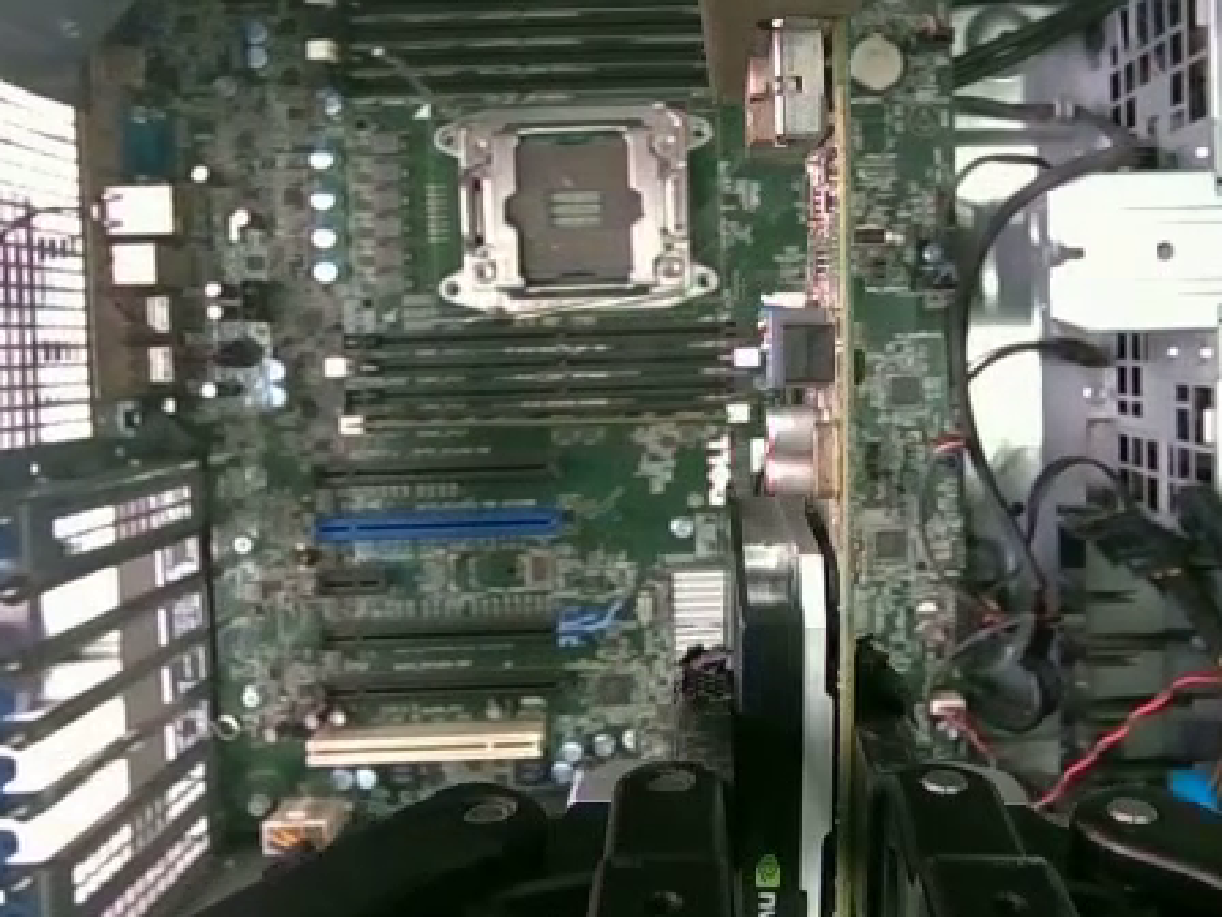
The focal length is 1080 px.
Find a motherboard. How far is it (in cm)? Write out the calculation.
Position in the image: (503, 298)
Edge pixels: (172, 417), (946, 378)
Span in the image = √((946 - 172)² + (417 - 378)²) = 775 px
Actual span ≈ 29.1 cm
Distance from the camera = focal length · actual span / span in the image = 1080 · 29.1 / 775 = 40.6 cm
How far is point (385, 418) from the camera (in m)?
0.399
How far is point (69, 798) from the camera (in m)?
0.311
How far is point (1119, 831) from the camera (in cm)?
9.7
